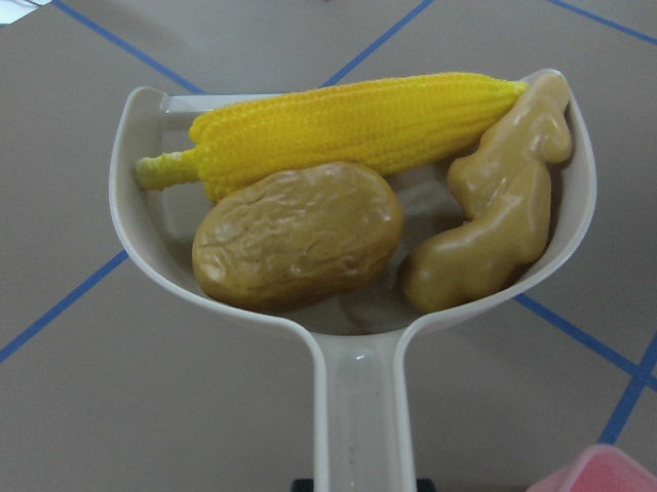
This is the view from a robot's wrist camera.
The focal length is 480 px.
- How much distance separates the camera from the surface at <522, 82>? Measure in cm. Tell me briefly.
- Seen from the camera, the surface at <522, 82> lies at a depth of 22.9 cm.
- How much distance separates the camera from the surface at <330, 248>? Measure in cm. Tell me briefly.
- Seen from the camera, the surface at <330, 248> lies at a depth of 19.0 cm.
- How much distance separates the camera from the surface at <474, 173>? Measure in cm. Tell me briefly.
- Seen from the camera, the surface at <474, 173> lies at a depth of 21.0 cm.
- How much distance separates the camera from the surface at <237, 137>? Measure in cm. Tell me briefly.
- Seen from the camera, the surface at <237, 137> lies at a depth of 21.4 cm.
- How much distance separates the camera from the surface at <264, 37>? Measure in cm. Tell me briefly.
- Seen from the camera, the surface at <264, 37> lies at a depth of 57.6 cm.
